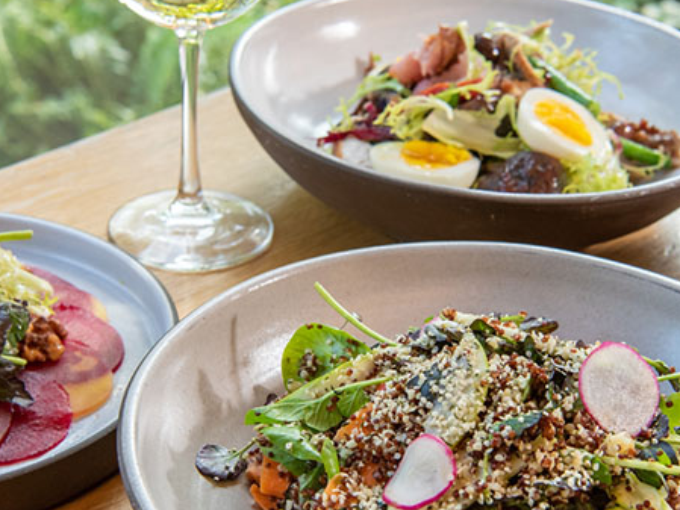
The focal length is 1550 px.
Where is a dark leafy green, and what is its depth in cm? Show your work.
Position in the image: (317, 351)
Endpoints: (280, 366), (356, 338)
Apparent size = √((356 - 280)² + (366 - 338)²) = 81 px
Actual size ≈ 2.7 cm
Distance = focal length × actual size / apparent size = 1550 × 2.7 / 81 = 51.7 cm
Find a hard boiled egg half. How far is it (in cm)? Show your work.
Position in the image: (426, 162)
Endpoints: (370, 155), (479, 170)
Apparent size = √((479 - 370)² + (170 - 155)²) = 110 px
Actual size ≈ 4.7 cm
Distance = focal length × actual size / apparent size = 1550 × 4.7 / 110 = 66.2 cm
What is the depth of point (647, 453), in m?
0.457
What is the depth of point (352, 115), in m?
0.725
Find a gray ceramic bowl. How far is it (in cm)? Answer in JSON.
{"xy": [394, 23], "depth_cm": 80.5}
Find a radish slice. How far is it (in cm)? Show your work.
Position in the image: (618, 389)
Endpoints: (598, 345), (639, 432)
Apparent size = √((639 - 598)² + (432 - 345)²) = 96 px
Actual size ≈ 2.9 cm
Distance = focal length × actual size / apparent size = 1550 × 2.9 / 96 = 46.8 cm
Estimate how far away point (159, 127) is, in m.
0.755
